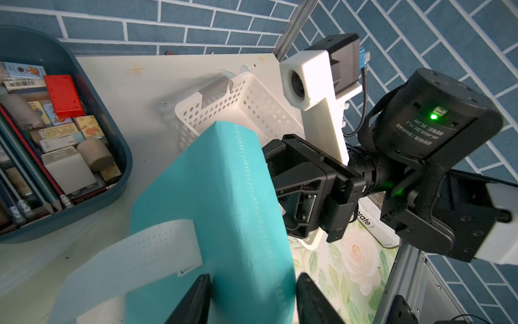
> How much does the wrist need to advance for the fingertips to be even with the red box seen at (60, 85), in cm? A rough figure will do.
22 centimeters ahead.
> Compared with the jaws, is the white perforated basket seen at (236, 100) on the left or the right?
Left!
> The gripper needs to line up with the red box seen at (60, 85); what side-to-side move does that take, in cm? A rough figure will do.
Best guess: 27 centimeters left.
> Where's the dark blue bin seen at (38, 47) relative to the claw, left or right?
Easy: left.
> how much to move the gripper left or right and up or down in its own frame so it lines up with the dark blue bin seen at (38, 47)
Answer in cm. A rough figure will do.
The gripper should go 29 centimeters left and 12 centimeters up.
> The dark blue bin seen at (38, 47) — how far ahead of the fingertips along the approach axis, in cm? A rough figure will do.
24 centimeters or so.
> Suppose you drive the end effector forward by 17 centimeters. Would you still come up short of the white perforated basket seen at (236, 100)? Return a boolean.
true
